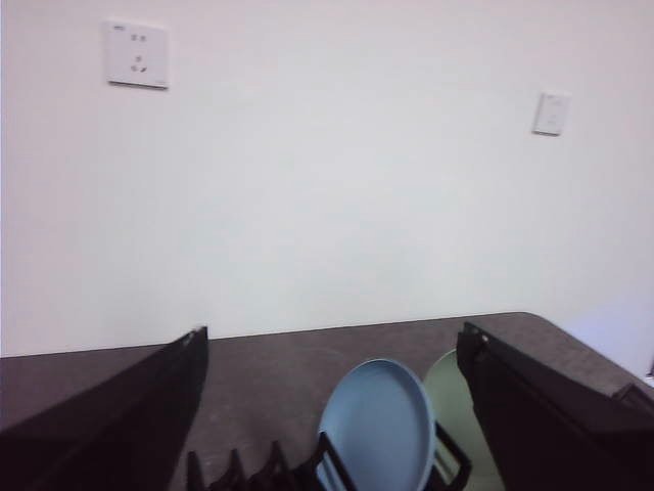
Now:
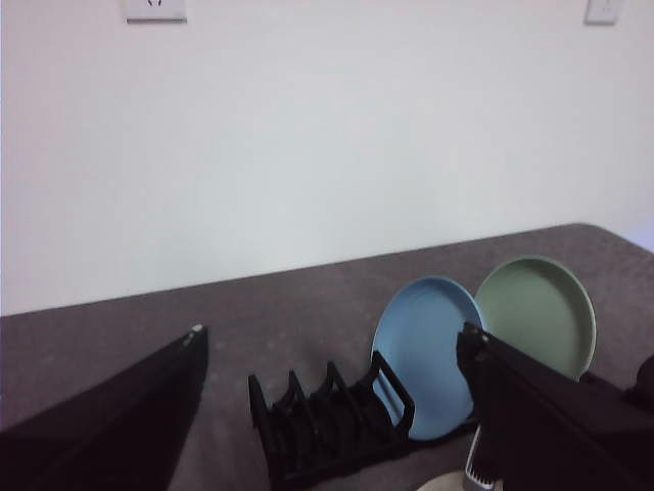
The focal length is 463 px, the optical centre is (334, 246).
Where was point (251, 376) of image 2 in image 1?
[191, 453]
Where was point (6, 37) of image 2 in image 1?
out of view
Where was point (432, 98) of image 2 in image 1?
[395, 185]
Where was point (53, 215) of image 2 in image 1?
[2, 262]
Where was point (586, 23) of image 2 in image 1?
[533, 131]
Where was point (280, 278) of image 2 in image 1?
[231, 345]
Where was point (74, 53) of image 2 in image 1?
[52, 107]
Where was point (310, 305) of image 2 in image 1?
[259, 376]
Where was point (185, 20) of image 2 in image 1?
[167, 88]
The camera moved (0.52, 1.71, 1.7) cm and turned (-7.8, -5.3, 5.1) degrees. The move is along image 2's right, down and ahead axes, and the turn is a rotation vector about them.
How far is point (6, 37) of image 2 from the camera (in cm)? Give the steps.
In image 1: out of view, so can't triangulate
Depth ≈ 65.7 cm
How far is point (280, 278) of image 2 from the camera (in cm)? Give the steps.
In image 1: (231, 345)
Lens distortion: small
Corrected for the turn = (231, 345) rotated by (7.8, 5.3, -5.1) degrees = (283, 286)
Shift in y = 286 - 278 = 8 px, too small to triangulate
Depth ≈ 93.5 cm
